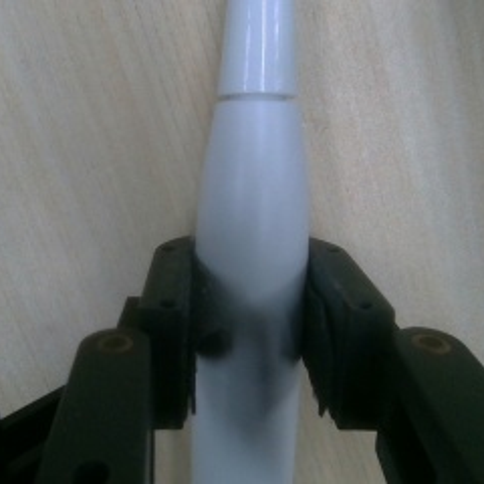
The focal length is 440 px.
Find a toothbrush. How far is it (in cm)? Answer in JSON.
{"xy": [251, 236], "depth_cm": 8.3}
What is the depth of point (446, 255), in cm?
11.1
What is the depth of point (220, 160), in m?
0.08
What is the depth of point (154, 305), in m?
0.07
